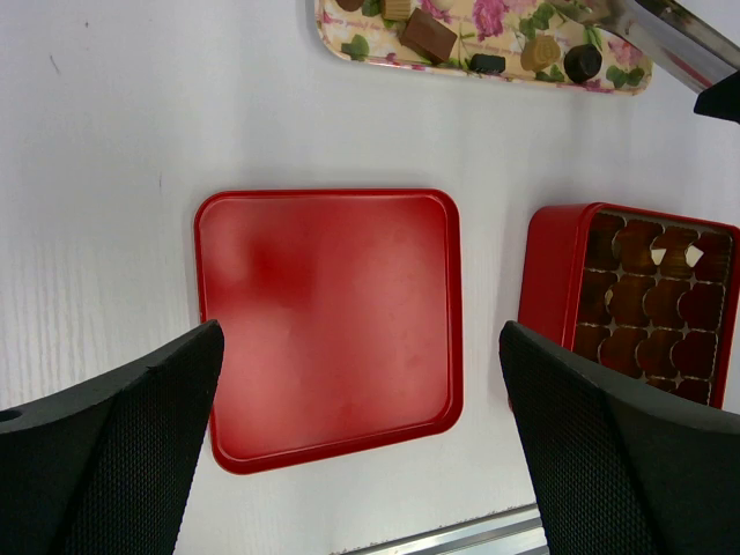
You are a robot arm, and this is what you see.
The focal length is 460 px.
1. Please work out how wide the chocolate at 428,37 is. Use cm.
Around 2.4 centimeters, I'd say.
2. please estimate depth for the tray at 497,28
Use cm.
The depth is 34.2 centimeters.
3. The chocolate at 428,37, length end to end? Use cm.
It's 3.5 centimeters long.
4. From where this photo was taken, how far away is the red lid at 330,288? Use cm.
I'd estimate 31.7 centimeters.
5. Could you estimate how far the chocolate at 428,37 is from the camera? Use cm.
About 30.8 centimeters.
